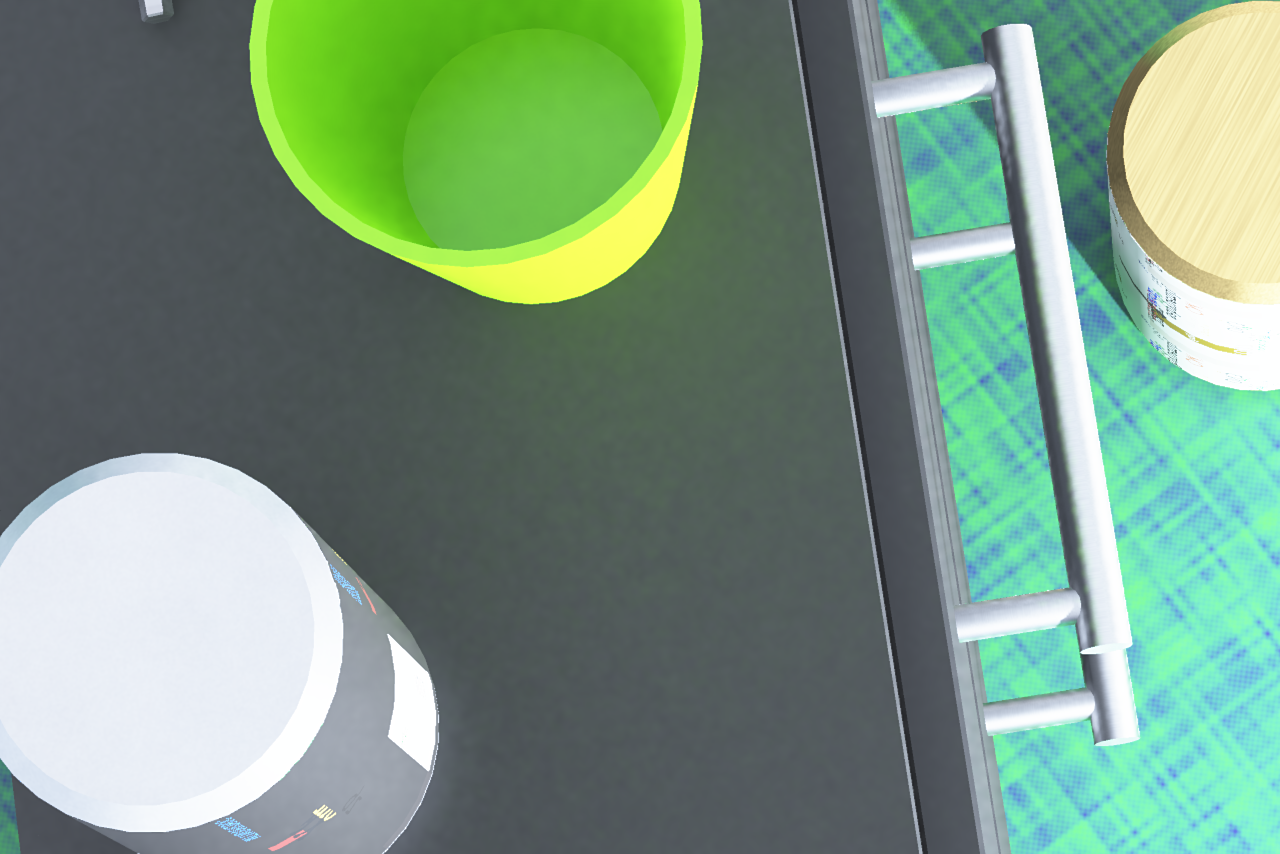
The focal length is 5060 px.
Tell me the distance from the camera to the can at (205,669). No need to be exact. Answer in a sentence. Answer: I'd estimate 86 cm.
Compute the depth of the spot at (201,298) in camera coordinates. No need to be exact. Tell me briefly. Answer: 100 cm or so.
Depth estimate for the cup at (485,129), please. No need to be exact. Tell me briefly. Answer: Looks like 100 cm.
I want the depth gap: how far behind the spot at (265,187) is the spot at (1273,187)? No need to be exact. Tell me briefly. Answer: Roughly 18 cm.
